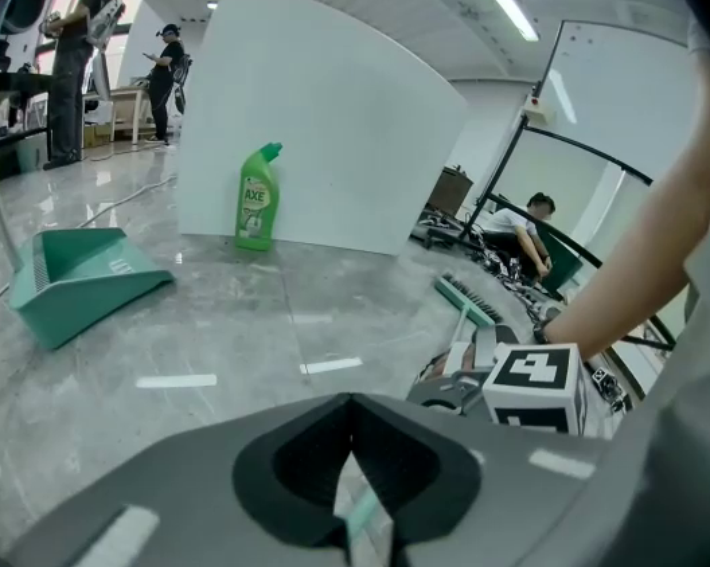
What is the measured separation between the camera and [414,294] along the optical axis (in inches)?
20.87

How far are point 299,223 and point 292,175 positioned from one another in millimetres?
123

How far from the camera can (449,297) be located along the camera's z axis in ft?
1.90

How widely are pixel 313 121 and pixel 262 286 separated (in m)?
0.37

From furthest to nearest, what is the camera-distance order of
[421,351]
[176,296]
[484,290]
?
[484,290] > [421,351] > [176,296]

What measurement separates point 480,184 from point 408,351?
3.55 metres

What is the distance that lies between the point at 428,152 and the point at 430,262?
0.43 meters

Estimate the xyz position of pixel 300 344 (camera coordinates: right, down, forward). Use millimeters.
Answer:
(-79, 89, 281)

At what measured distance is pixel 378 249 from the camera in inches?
26.55

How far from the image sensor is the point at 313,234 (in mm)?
550

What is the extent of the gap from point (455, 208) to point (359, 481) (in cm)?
361.3

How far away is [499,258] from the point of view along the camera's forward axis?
1.17 meters

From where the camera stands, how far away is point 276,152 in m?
0.35

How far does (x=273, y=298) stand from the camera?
33.7 cm

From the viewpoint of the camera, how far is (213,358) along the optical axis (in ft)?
0.70

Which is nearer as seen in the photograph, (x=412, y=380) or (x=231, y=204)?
(x=412, y=380)

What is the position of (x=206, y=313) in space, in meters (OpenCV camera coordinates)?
(-0.222, 0.042, 0.261)

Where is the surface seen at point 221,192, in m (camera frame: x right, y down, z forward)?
(-0.296, -0.208, 0.390)

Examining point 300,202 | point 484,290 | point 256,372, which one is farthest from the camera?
point 484,290

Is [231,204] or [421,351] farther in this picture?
[231,204]

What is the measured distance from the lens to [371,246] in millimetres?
656

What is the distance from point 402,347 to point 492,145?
3.81 m

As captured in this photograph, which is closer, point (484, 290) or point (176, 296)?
point (176, 296)
